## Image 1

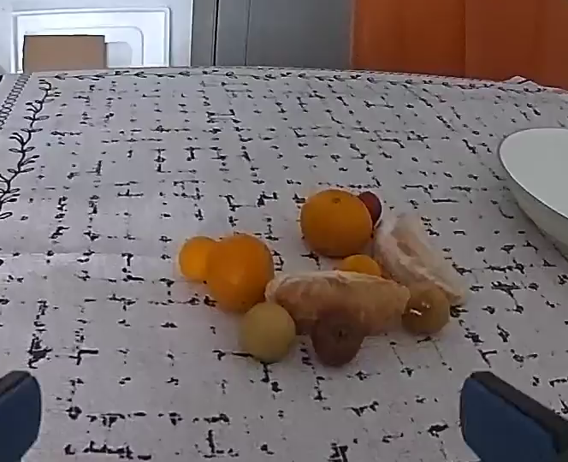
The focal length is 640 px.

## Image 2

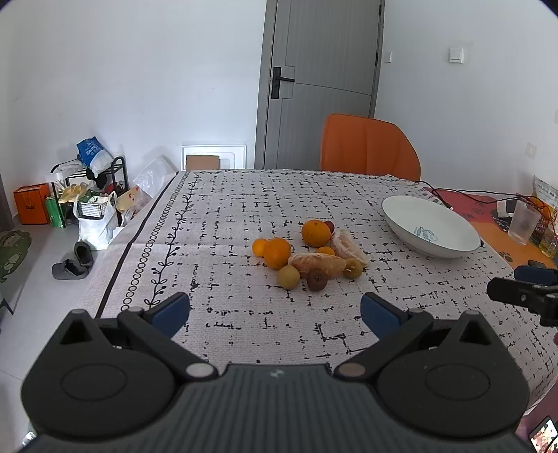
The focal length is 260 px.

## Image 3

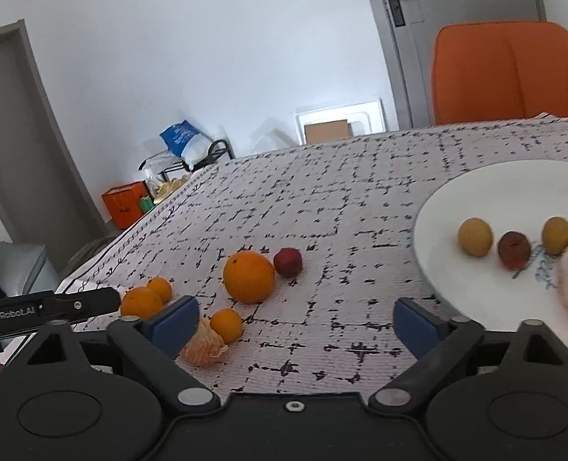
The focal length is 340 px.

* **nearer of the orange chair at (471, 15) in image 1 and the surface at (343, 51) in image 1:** the orange chair at (471, 15) in image 1
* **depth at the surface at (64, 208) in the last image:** 2280 millimeters
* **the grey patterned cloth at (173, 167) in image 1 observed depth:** 446 millimeters
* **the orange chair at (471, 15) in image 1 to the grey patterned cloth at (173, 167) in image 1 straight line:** 725 millimeters
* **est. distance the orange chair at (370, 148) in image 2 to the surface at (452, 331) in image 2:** 1018 millimeters
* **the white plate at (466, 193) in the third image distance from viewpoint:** 238 millimeters
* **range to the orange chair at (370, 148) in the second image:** 960 millimeters
